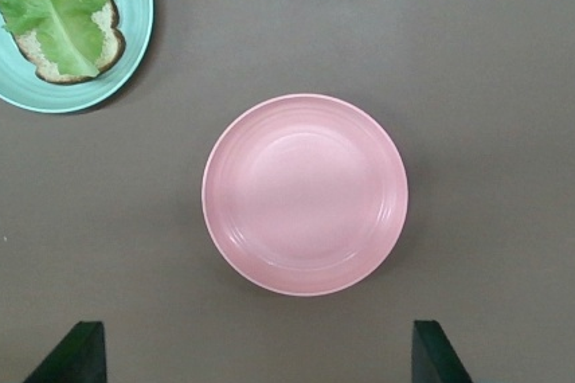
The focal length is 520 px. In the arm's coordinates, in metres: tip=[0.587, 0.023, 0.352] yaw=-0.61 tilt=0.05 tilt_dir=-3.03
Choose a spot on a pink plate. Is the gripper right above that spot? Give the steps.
Pink plate: pixel (305, 183)
Where the gripper would land: (296, 155)
Gap right in the image: about 0.008 m
Gap up in the image: about -0.029 m
Image right, in the arm's axes = (cos(yaw), sin(yaw)) = (cos(-0.61), sin(-0.61)) = (0.820, -0.573)
Image up, in the arm's axes = (-sin(yaw), cos(yaw)) = (0.573, 0.820)
Move = gap right * image right + gap up * image up = 0.008 * (0.820, -0.573) + (-0.029) * (0.573, 0.820) = (-0.010, -0.028) m
Goal = tip + move = (0.587, 0.023) + (-0.010, -0.028) = (0.577, -0.005) m
Distance to move = sqrt((-0.010)^2 + (-0.028)^2) = 0.030 m
Lined up (within 0.02 m)? 0.030 >= 0.02, so no
